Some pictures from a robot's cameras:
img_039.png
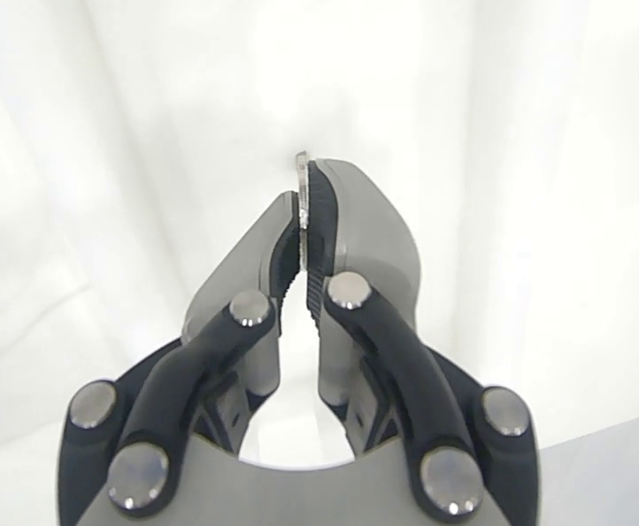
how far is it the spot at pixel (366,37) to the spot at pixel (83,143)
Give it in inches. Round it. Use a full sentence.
A string stretched from the spot at pixel (366,37) to the spot at pixel (83,143) would measure 4 in.
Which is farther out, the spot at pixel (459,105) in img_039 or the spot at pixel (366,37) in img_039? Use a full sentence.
Of the spot at pixel (459,105) in img_039 and the spot at pixel (366,37) in img_039, the more remote from the camera is the spot at pixel (459,105) in img_039.
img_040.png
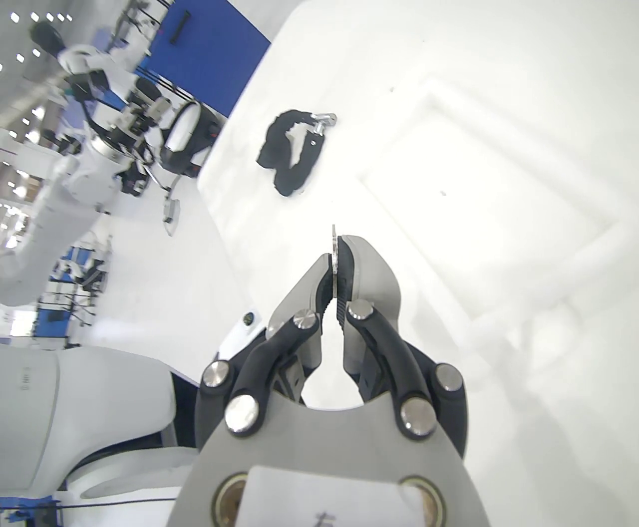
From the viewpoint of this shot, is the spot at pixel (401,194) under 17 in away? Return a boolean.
true
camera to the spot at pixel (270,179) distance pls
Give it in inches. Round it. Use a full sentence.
The z-distance from the camera to the spot at pixel (270,179) is 19 in.
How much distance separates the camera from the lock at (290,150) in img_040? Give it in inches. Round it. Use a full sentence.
The camera's distance to the lock at (290,150) in img_040 comes out to 18 in.
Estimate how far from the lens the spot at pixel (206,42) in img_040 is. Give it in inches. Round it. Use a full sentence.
The distance from the camera to the spot at pixel (206,42) in img_040 is 36 in.
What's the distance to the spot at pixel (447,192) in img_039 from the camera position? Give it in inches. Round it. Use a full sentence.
The spot at pixel (447,192) in img_039 sits 8 in from the camera.
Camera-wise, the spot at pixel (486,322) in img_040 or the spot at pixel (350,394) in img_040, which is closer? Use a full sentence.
Of the spot at pixel (486,322) in img_040 and the spot at pixel (350,394) in img_040, the camera is closer to the spot at pixel (486,322) in img_040.
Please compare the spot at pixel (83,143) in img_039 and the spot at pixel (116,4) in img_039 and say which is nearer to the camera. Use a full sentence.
When the spot at pixel (83,143) in img_039 and the spot at pixel (116,4) in img_039 are compared by distance to the camera, the closer is the spot at pixel (116,4) in img_039.
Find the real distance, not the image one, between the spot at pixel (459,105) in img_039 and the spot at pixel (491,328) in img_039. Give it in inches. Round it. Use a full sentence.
The segment joining the spot at pixel (459,105) in img_039 and the spot at pixel (491,328) in img_039 has a length of 5 in.
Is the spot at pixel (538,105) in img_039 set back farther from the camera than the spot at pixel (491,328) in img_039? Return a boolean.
false
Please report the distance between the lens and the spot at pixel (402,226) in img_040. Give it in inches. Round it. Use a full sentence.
The z-distance from the camera to the spot at pixel (402,226) in img_040 is 11 in.
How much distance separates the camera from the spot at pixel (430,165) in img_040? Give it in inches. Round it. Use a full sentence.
In camera coordinates, the spot at pixel (430,165) in img_040 has a depth of 11 in.
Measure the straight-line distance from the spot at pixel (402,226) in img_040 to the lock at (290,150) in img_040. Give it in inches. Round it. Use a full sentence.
The straight-line distance between the spot at pixel (402,226) in img_040 and the lock at (290,150) in img_040 is 11 in.
